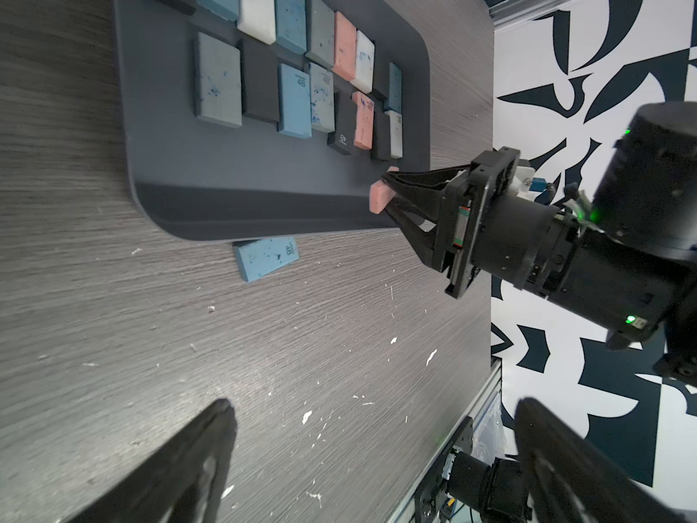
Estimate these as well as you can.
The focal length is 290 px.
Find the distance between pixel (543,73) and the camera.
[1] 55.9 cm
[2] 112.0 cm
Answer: [1]
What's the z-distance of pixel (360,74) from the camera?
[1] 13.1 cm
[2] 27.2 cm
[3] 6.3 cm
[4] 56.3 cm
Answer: [2]
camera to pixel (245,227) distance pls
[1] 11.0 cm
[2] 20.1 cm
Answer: [2]
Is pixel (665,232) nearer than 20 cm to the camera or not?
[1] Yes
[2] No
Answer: [1]
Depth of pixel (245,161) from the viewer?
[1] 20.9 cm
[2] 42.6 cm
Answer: [1]
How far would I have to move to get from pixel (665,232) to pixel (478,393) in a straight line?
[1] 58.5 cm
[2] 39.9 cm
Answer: [1]
